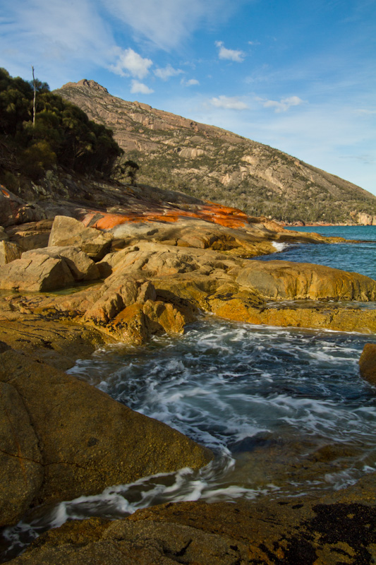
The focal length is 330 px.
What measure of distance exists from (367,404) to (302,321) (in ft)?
13.5

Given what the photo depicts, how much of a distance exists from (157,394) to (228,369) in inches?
72.4

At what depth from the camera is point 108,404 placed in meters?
3.68

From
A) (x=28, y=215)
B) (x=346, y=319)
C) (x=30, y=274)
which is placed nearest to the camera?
(x=346, y=319)

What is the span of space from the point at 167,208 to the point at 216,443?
37212 millimetres

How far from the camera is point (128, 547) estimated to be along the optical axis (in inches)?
82.7

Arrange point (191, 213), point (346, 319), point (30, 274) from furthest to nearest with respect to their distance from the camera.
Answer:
point (191, 213) > point (30, 274) > point (346, 319)

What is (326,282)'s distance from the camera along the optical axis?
38.4 ft

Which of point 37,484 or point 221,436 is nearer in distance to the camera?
point 37,484

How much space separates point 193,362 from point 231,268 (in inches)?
346

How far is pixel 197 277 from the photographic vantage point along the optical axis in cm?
1207

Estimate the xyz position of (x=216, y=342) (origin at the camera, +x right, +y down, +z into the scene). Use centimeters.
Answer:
(71, 150, 827)

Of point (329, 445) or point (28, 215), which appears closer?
point (329, 445)

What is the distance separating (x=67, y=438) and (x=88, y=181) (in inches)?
1677

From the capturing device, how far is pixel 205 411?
208 inches

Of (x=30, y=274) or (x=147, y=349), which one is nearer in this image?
(x=147, y=349)

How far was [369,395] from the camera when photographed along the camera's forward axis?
5.59 metres

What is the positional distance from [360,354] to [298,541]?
5988 millimetres

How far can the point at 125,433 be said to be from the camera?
3451 mm

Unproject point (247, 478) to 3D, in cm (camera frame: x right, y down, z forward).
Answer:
(64, 209, 352)

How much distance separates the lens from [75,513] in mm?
2980

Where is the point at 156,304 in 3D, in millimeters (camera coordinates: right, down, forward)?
(-853, 578, 8852)

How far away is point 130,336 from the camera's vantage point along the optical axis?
7.80m
